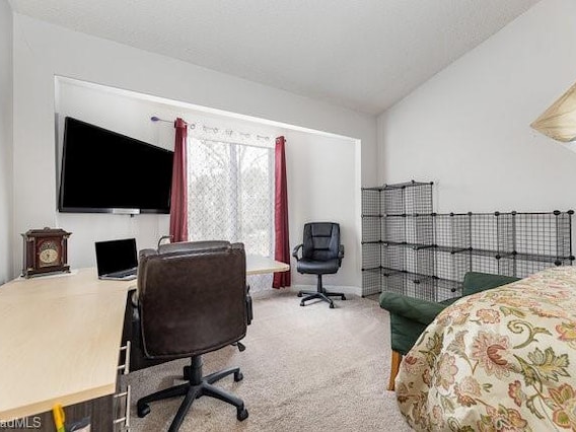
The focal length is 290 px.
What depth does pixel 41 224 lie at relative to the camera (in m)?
2.06

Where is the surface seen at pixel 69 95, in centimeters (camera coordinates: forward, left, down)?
(264, 196, -108)

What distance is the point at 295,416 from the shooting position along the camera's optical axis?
5.48 feet

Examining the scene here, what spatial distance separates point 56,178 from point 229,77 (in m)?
1.71

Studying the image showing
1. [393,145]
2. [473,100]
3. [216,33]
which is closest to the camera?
[216,33]

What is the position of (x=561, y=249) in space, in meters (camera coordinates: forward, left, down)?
(2.48, -2.41, 0.30)

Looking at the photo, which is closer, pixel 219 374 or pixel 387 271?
pixel 219 374

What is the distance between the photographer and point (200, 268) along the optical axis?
151cm

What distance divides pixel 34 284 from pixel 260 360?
1.60 metres

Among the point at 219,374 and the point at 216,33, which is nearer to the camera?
the point at 219,374

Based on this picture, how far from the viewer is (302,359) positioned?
2.33 meters

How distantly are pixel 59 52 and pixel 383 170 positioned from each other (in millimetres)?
3654

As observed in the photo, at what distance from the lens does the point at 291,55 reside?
8.84 feet

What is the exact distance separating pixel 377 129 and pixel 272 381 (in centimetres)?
355

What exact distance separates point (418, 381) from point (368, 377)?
101cm

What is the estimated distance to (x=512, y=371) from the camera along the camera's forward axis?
849mm

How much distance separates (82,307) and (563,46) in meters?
3.93

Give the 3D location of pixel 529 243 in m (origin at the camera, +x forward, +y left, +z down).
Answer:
(2.70, -2.31, 0.27)

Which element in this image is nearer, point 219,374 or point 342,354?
point 219,374

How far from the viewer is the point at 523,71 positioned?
2662mm

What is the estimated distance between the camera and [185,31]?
88.6 inches

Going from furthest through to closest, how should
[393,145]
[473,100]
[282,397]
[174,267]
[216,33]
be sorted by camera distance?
1. [393,145]
2. [473,100]
3. [216,33]
4. [282,397]
5. [174,267]

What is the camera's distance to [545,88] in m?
2.53
